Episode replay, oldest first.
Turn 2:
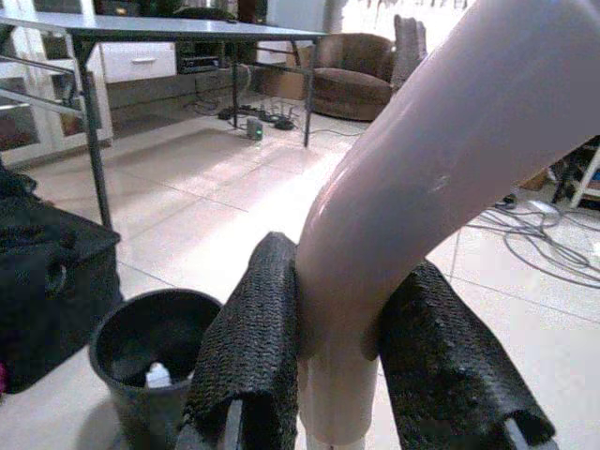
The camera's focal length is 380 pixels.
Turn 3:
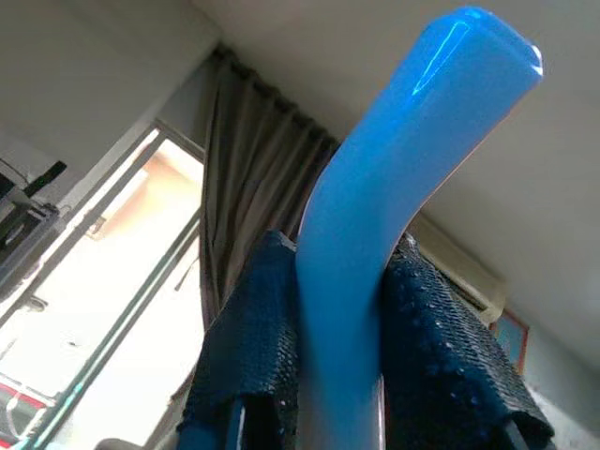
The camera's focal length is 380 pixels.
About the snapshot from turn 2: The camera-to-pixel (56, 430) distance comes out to 28.6 in.
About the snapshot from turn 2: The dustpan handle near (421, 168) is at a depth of 2.3 in.
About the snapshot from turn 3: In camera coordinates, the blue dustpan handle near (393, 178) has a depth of 2.8 in.
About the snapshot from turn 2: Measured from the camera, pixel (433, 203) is 2.4 in away.
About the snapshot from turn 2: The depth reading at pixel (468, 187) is 2.4 in.
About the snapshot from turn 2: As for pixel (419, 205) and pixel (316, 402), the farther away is pixel (316, 402).
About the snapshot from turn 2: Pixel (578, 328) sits 43.2 in from the camera.
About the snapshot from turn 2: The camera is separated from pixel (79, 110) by 41.5 in.
